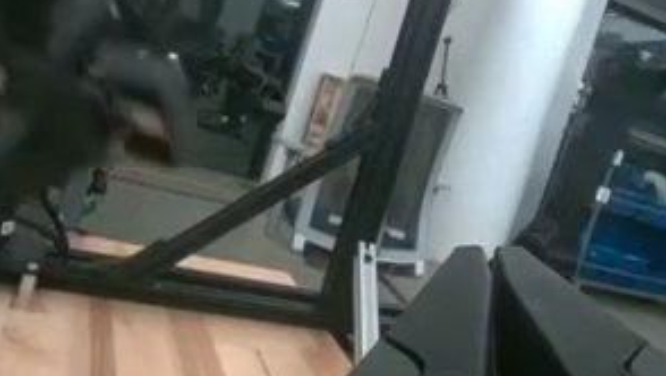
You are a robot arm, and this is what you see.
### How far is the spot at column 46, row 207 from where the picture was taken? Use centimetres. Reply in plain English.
I'd say 75.8 cm.

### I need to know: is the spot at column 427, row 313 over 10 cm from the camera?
no

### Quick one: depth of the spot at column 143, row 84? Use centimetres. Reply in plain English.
31.9 cm or so.

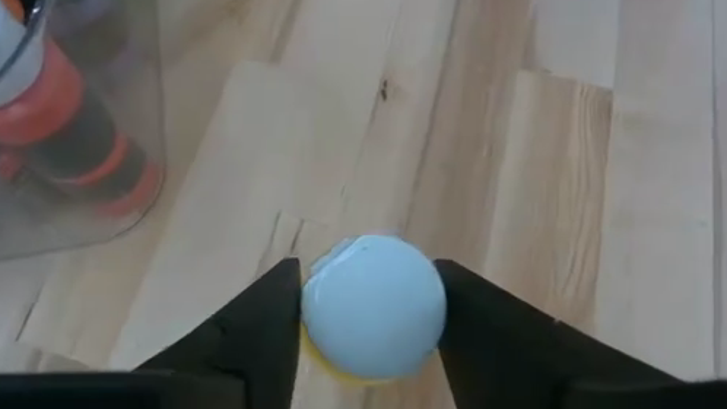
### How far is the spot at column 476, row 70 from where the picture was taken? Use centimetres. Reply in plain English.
I'd say 22.6 cm.

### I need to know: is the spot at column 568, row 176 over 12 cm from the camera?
yes

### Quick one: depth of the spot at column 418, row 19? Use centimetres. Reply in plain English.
23.6 cm or so.

